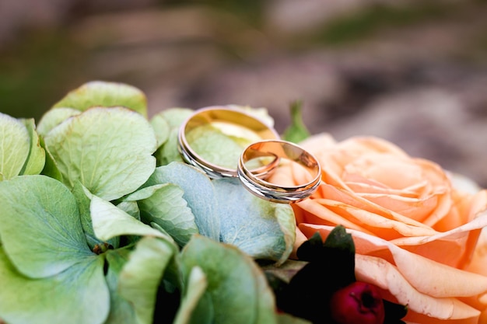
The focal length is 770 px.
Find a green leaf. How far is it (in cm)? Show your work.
Location: (104, 151)
Opposite edges: (45, 143), (155, 158)
Size in the image = √((155 − 45)² + (158 − 143)²) = 111 px
Real size ≈ 2.2 cm
Distance = focal length × real size ÷ size in the image = 770 × 2.2 ÷ 111 = 15.3 cm
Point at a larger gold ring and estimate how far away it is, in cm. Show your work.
Location: (224, 126)
Opposite edges: (178, 138), (278, 137)
Size in the image = √((278 − 178)² + (138 − 137)²) = 100 px
Real size ≈ 2.3 cm
Distance = focal length × real size ÷ size in the image = 770 × 2.3 ÷ 100 = 17.7 cm
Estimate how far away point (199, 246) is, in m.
0.13
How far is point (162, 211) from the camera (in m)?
0.14
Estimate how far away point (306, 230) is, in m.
0.14
